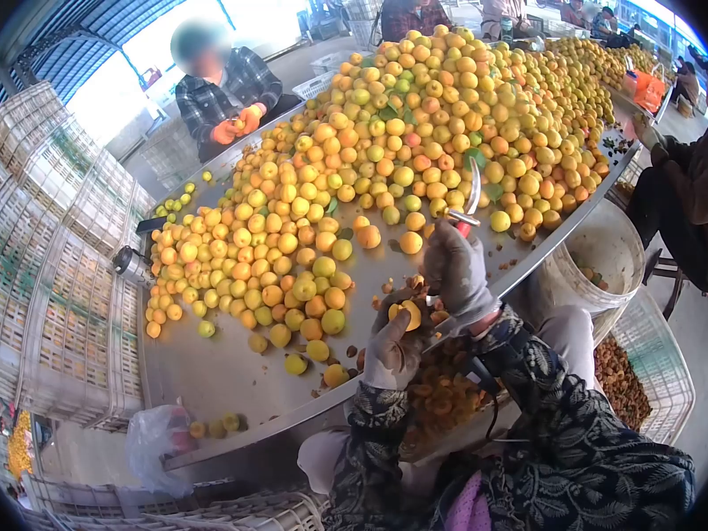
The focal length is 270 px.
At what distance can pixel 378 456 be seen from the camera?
0.289 meters

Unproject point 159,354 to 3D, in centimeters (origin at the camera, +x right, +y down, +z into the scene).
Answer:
(-56.4, 25.9, 60.9)

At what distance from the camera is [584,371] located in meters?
0.301

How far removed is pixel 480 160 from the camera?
0.550m

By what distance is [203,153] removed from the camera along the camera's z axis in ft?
3.378

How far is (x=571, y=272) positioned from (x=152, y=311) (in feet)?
3.732

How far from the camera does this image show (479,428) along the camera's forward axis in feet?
2.244

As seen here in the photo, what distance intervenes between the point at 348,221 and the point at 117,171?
3.808 ft

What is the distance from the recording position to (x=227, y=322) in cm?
60.4

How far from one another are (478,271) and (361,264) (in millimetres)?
339

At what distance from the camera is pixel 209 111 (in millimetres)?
952

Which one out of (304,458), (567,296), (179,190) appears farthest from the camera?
(179,190)

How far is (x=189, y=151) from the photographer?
133.6 centimetres

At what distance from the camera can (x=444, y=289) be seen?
0.337 meters

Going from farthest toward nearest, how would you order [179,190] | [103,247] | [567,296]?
[179,190] → [103,247] → [567,296]

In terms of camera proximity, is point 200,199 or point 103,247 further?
point 200,199

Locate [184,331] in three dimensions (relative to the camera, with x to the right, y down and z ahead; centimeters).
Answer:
(-47.4, 18.4, 63.5)

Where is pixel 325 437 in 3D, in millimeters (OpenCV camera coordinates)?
(-44, 272, 368)

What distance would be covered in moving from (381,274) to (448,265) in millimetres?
283

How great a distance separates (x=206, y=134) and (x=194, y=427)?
42.73 inches

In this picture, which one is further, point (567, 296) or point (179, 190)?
point (179, 190)

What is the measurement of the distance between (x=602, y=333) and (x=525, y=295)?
35.2 cm

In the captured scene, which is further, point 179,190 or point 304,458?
point 179,190
